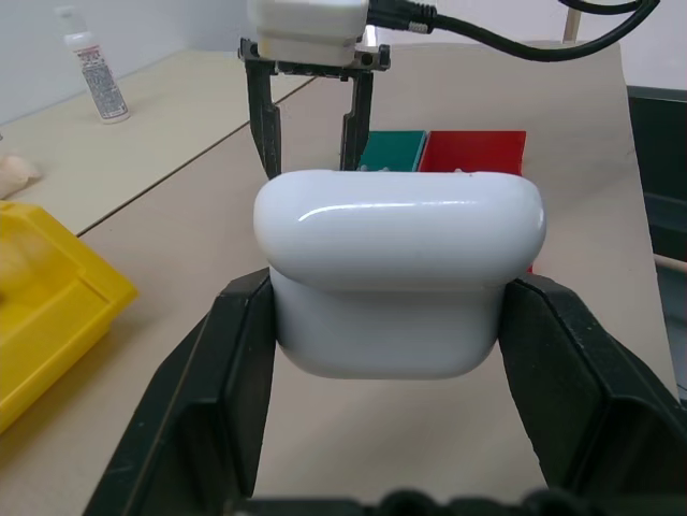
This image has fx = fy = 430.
What is the depth value of pixel [334, 235]?
(1) 73 mm
(2) 129 mm
(3) 42 mm
(4) 226 mm
=> 1
need distance pixel [408, 198] to pixel [597, 450]
(1) 49 mm
(2) 27 mm
=> 1
quick q: pixel [531, 277] under 50 mm from the cam?
(1) Yes
(2) No
=> 2
I need the actual distance from pixel [531, 277] to pixel [449, 482], not the on-screen one.
(1) 96 mm
(2) 175 mm
=> 1
